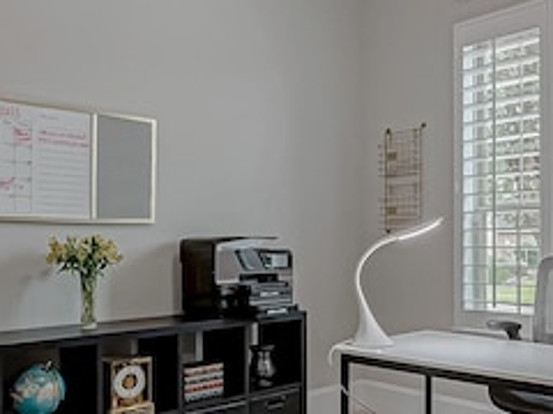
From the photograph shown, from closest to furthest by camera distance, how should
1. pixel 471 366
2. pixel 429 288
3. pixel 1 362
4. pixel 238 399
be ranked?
pixel 471 366 < pixel 1 362 < pixel 238 399 < pixel 429 288

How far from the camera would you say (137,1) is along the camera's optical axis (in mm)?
3447

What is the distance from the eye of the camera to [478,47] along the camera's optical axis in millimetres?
3563

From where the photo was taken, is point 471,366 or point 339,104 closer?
point 471,366

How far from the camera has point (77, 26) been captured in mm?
3273

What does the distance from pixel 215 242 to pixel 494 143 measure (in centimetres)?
160

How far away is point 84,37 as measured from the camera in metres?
3.29

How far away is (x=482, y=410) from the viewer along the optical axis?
3.38 meters

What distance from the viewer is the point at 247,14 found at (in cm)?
384

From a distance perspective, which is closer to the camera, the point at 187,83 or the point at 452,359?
the point at 452,359

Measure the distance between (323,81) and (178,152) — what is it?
1.13 meters

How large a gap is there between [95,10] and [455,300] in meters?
2.37

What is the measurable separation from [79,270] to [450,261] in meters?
1.95

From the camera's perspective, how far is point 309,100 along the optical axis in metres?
4.09

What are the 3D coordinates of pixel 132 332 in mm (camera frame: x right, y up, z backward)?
(-580, -543, -2899)

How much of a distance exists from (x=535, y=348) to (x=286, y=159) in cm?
211

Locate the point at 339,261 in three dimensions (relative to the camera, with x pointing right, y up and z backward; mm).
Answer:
(436, -357, -4172)

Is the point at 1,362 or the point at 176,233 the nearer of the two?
the point at 1,362

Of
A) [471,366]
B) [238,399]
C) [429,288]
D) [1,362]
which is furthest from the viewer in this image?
[429,288]

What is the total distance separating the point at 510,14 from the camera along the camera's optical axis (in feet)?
11.1

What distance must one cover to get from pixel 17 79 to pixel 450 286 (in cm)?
239

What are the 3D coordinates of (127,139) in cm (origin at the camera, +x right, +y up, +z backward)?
(-68, 32, -338)

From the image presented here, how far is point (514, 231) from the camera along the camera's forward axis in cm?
329
